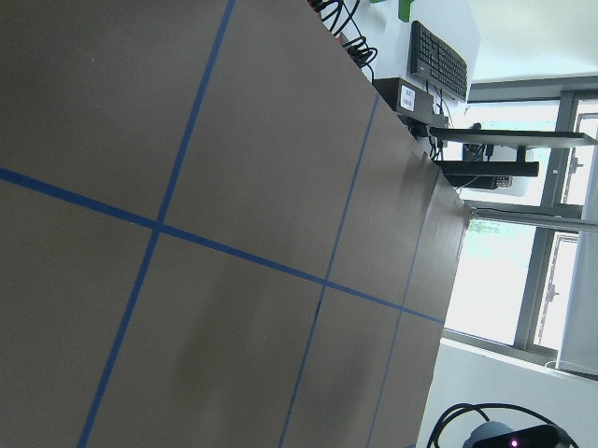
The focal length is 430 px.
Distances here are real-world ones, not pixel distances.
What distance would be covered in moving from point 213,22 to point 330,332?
592 millimetres

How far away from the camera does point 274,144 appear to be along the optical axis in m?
0.651

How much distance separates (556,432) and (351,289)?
532 mm

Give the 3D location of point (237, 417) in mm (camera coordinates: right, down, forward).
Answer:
(-95, 297, 670)

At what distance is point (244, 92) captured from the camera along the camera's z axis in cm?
58.8

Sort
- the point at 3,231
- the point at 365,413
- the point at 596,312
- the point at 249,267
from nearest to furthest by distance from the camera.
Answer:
the point at 3,231, the point at 249,267, the point at 365,413, the point at 596,312

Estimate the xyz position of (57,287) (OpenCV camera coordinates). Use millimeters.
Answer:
(-238, 61, 426)

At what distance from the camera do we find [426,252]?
121.6 centimetres

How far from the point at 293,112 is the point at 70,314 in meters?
0.422

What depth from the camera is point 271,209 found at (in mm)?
667

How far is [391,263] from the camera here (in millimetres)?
1042

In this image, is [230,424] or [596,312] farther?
[596,312]

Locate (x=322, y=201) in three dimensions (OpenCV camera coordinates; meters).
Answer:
(0.042, -0.044, 0.776)

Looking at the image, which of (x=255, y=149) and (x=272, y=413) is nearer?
(x=255, y=149)

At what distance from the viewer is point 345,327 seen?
2.976 feet

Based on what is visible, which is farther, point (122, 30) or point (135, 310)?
point (135, 310)

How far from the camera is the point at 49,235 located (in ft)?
1.356

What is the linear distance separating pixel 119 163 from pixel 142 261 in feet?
0.375

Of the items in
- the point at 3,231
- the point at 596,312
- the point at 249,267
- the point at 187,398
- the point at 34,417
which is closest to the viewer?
the point at 3,231

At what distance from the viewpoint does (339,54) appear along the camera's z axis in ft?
2.473

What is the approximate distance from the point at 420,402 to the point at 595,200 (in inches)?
69.66

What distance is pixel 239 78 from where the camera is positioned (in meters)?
0.579

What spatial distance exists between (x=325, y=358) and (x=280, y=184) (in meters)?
0.385
